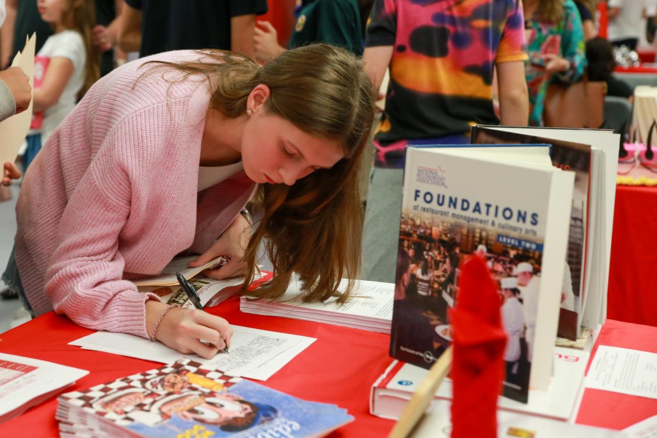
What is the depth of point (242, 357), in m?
1.031
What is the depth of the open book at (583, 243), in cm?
102.4
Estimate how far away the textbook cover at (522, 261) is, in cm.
83.5
